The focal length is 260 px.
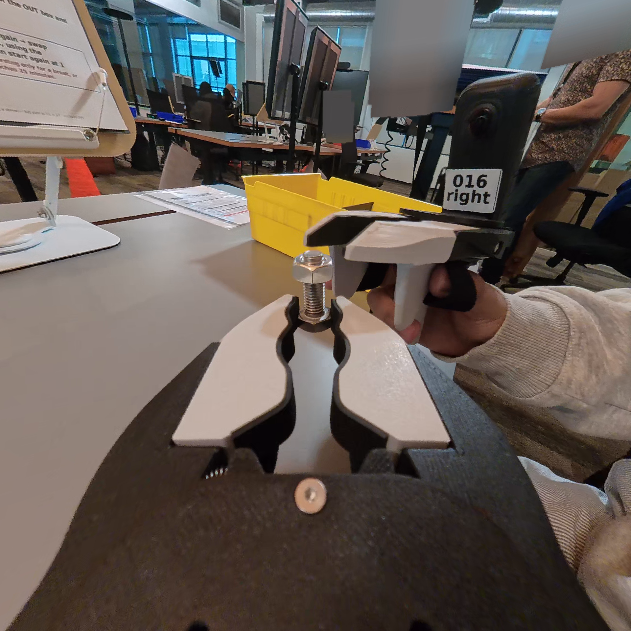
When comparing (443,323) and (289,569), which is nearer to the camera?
(289,569)

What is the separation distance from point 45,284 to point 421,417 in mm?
409

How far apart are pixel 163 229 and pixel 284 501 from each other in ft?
1.757

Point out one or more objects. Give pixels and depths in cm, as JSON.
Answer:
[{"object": "paper stand", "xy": [51, 239], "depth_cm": 37.8}, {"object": "laminated sheet", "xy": [201, 203], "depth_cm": 63.0}, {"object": "yellow bin", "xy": [283, 211], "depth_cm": 40.3}, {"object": "hex nut", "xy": [312, 268], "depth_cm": 10.8}, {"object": "steel bolt", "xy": [313, 300], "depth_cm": 12.0}, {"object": "grey table", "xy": [119, 324], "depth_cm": 26.3}]

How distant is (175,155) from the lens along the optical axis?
2308 mm

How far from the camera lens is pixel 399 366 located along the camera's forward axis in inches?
3.31

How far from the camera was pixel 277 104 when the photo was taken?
3.244 ft

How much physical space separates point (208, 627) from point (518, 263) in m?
2.796

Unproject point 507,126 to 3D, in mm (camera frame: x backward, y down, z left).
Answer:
(-166, -119, -121)

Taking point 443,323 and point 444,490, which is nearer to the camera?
point 444,490

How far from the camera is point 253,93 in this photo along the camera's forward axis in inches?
118.40

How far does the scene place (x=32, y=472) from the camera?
0.154 meters

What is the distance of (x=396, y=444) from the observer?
63 millimetres

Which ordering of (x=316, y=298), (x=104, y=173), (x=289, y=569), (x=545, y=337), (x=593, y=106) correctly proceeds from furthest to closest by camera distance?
(x=104, y=173) → (x=593, y=106) → (x=545, y=337) → (x=316, y=298) → (x=289, y=569)

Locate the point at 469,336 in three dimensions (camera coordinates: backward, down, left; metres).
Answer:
(-0.215, 0.017, -0.125)

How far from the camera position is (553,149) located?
1.541 m

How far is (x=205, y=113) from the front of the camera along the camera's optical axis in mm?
3055

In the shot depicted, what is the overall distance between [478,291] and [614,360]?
135 mm
